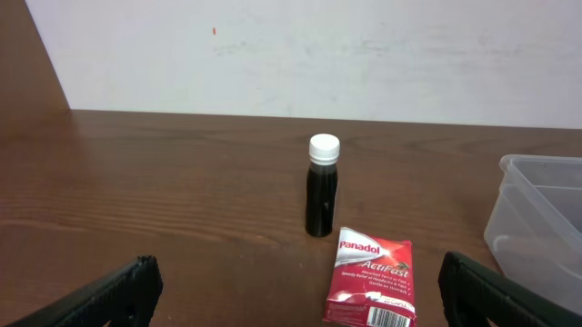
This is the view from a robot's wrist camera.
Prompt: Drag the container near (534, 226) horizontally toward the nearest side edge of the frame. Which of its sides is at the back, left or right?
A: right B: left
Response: B

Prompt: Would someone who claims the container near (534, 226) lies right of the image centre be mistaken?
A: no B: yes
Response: A

